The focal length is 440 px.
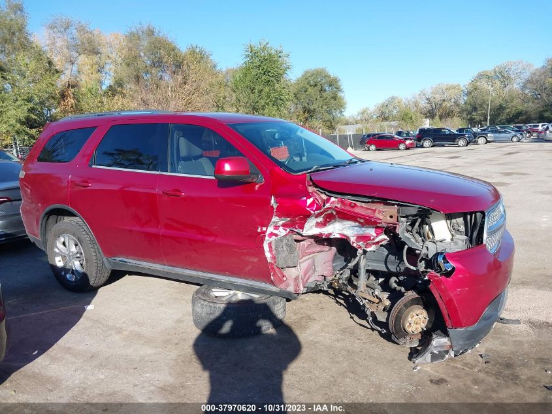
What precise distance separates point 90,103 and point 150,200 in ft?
78.8

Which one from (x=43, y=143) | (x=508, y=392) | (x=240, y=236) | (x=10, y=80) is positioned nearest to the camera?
(x=508, y=392)

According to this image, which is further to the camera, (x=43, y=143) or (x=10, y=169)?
(x=10, y=169)

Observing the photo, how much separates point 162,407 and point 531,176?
1379cm

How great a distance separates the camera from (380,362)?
3.42 metres

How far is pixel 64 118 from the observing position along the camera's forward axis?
5.25 metres

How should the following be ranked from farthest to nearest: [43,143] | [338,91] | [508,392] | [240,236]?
[338,91], [43,143], [240,236], [508,392]

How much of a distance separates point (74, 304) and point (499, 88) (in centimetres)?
8644

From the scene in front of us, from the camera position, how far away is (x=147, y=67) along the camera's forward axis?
37531 millimetres

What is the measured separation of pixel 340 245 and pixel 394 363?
1.09 m

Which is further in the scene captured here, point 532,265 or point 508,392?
point 532,265

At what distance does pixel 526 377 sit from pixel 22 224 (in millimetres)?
6627

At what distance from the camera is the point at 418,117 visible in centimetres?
6297

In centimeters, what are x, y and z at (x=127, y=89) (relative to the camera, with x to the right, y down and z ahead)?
(-1165, -919, 3438)

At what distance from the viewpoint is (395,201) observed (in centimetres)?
317

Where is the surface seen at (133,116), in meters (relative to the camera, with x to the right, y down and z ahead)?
(-1.50, -0.96, 4.61)

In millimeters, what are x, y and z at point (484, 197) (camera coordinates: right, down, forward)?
(1568, -69, 3291)

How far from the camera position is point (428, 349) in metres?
3.24

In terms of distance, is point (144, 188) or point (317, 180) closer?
point (317, 180)

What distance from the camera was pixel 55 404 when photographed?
3000 mm

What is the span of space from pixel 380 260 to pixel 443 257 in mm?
726

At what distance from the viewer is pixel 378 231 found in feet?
11.2

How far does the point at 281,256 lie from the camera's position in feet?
11.9
